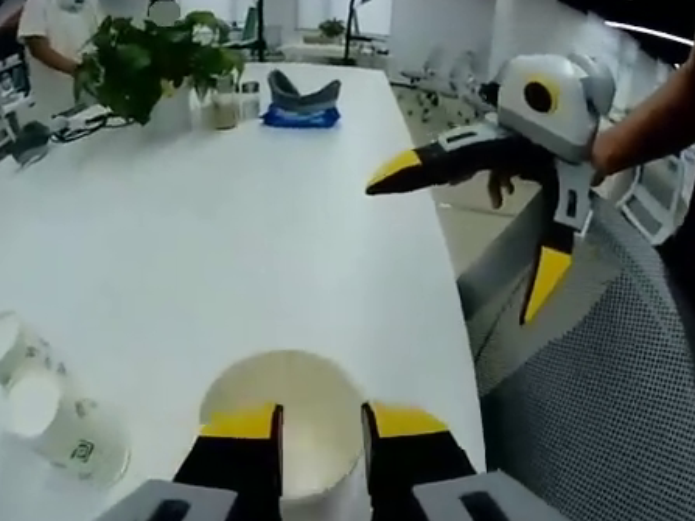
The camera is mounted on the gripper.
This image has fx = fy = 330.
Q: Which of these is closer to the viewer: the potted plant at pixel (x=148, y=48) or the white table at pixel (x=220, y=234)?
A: The white table.
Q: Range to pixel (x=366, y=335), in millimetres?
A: Approx. 294 millimetres.
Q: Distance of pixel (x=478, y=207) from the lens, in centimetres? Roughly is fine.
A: Approx. 223 centimetres.
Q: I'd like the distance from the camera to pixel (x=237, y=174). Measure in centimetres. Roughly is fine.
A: Approx. 50 centimetres.
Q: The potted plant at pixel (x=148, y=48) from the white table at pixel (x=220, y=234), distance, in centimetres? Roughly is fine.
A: Approx. 46 centimetres.
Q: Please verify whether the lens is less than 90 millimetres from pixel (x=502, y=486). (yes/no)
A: Yes.
